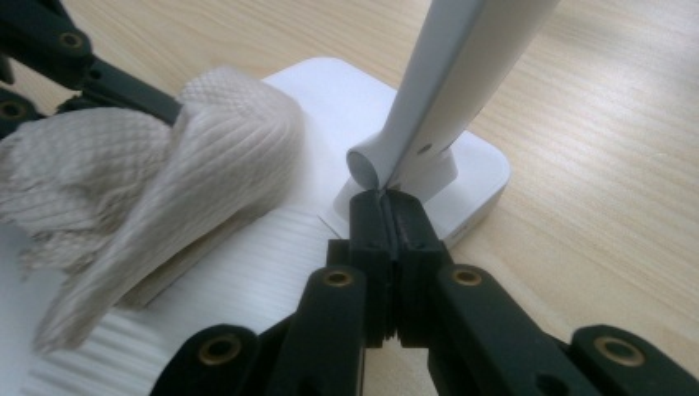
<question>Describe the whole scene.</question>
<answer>A black gripper reaches in from the bottom, with its closed tips at the lower end of a slanted white arm that rises from a white base. To the left, a crumpled off-white cloth rests over a white ridged surface, with another black jointed tool behind it. Everything is on a light wood-grain tabletop.</answer>
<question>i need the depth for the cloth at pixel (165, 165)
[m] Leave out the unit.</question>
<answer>0.093</answer>
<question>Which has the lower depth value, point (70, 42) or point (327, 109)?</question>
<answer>point (70, 42)</answer>
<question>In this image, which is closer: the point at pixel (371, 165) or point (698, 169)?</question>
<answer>point at pixel (371, 165)</answer>
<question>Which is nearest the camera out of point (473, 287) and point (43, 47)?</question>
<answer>point (473, 287)</answer>
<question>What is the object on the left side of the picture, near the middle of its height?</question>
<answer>A crumpled off-white cloth.</answer>
